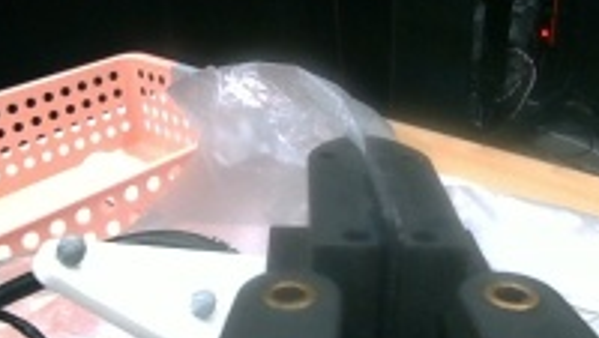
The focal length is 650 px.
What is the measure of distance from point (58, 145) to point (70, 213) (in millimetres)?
220

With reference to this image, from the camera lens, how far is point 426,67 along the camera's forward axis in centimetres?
186.0

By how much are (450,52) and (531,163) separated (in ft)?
4.406

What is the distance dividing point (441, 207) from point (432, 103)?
1.863 metres

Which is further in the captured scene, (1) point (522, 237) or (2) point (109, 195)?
(1) point (522, 237)

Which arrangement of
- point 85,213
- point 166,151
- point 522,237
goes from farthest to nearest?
1. point 166,151
2. point 522,237
3. point 85,213

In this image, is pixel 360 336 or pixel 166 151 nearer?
pixel 360 336

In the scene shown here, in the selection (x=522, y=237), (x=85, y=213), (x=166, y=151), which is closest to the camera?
(x=85, y=213)

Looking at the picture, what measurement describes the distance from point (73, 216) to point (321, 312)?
0.988 feet

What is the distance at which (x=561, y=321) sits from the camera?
0.067 m

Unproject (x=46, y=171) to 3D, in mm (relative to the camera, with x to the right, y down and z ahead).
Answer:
(-208, 3, 539)

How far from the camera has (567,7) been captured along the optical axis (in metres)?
2.019

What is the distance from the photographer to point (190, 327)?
130 mm

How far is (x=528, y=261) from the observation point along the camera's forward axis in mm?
389

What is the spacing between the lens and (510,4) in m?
1.997

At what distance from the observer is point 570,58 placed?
2042 mm

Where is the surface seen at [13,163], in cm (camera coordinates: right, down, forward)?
(-22.6, -0.5, 51.8)

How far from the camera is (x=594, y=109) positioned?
1.969 metres

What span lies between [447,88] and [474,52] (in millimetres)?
128

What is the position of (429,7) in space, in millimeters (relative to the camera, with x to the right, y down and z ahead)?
(358, -444, 1785)

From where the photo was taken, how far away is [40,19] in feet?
3.630

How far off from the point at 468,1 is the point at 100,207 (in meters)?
1.575
